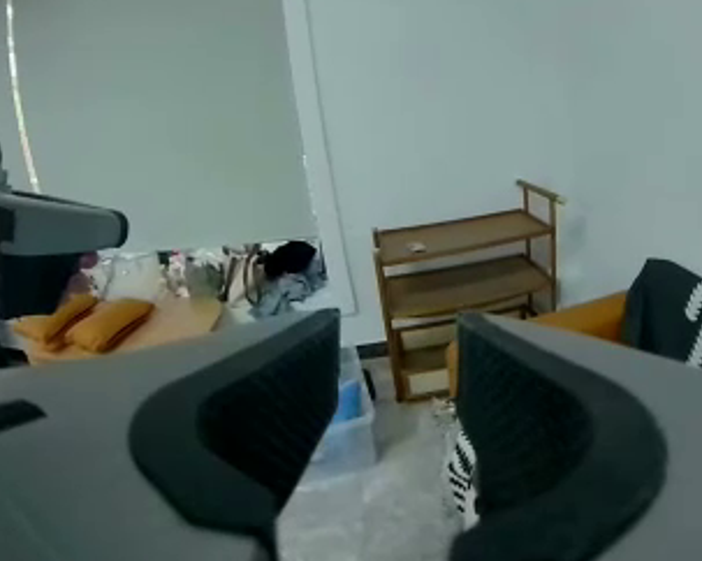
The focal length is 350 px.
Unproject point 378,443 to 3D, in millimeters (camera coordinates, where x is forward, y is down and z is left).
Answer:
(1429, 641, -95)

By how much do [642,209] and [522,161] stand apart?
621mm

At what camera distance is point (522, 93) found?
48.78 inches

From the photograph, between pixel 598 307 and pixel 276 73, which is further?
pixel 276 73

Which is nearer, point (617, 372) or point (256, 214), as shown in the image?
point (617, 372)

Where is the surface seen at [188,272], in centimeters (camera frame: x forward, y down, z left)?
(174.8, -0.6, 79.7)

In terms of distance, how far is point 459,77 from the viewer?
122.5cm

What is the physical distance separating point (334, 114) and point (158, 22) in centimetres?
103.7

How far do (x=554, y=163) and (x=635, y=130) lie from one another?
19.69 inches

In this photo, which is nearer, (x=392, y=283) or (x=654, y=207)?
(x=654, y=207)

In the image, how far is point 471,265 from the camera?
5.249 ft

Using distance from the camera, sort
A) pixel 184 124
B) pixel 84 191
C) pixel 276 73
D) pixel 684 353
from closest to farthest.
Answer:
pixel 684 353, pixel 276 73, pixel 184 124, pixel 84 191

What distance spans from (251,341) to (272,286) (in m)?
1.67

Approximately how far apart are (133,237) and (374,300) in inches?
52.41

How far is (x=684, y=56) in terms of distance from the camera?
50.9 cm

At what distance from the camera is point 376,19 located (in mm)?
1134

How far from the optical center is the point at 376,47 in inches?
46.83

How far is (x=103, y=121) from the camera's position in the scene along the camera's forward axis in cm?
155.6

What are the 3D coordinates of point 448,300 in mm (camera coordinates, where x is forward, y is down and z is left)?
(1402, 89, -378)

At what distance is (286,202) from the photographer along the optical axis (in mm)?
1672

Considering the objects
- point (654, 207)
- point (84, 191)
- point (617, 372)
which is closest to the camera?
point (617, 372)

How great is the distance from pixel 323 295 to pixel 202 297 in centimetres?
57.7

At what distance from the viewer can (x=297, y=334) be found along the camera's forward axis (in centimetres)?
10.5
